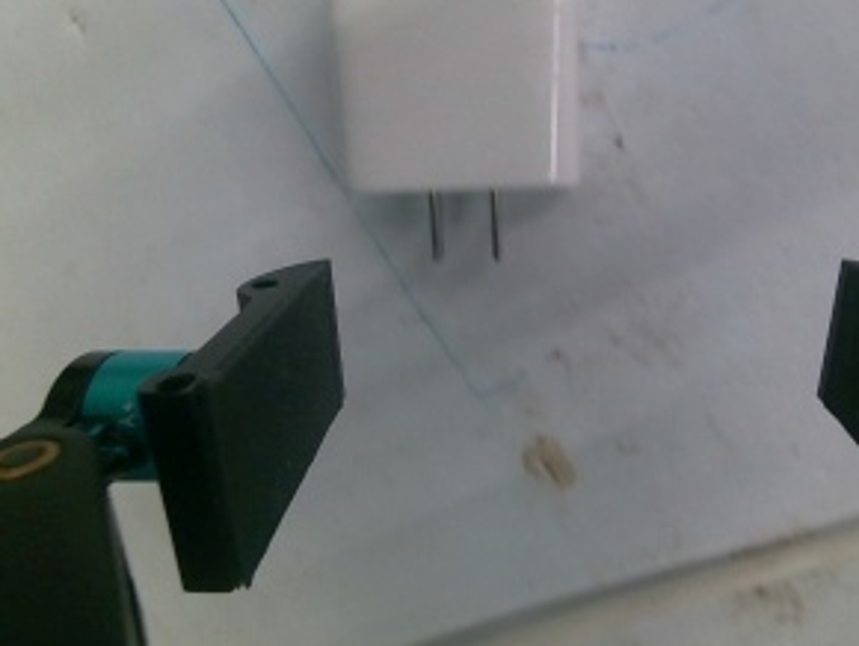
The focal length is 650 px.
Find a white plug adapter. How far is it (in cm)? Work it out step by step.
Position in the image: (451, 60)
Edge pixels: (342, 97), (576, 92)
Size in pixels = √((576 - 342)² + (97 - 92)²) = 234 px
Actual size ≈ 4.2 cm
Distance from the camera = focal length × actual size / size in pixels = 650 × 4.2 / 234 = 11.7 cm
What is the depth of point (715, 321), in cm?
15.2
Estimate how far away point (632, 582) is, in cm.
16.8
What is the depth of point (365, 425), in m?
0.165
